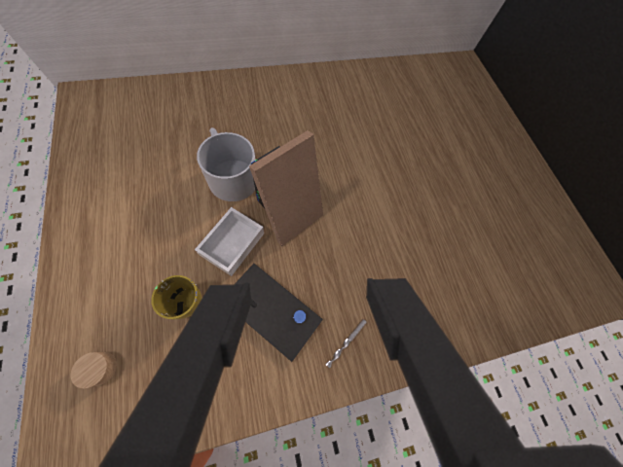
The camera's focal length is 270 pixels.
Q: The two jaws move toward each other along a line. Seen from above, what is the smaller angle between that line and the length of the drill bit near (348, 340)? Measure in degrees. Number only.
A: 45
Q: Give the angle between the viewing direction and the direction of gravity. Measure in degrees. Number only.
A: 23
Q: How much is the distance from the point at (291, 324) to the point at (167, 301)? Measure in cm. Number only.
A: 19
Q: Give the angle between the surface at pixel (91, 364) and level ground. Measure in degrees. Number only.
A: 0
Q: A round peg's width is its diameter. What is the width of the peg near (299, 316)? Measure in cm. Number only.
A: 2
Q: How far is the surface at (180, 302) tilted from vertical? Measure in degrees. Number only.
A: 89
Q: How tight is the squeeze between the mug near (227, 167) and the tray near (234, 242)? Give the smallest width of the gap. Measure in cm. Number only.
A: 3
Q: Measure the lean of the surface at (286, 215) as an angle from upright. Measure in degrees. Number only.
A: 18
